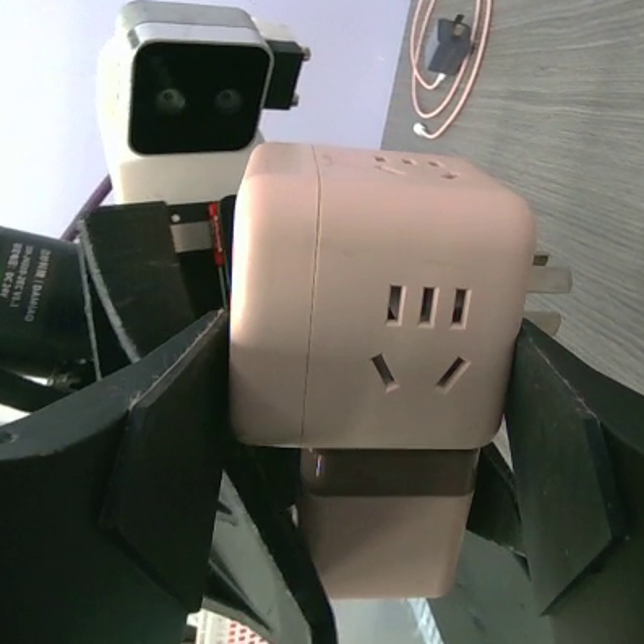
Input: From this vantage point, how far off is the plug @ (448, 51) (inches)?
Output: 20.1 inches.
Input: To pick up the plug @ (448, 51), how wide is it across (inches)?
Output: 1.3 inches.
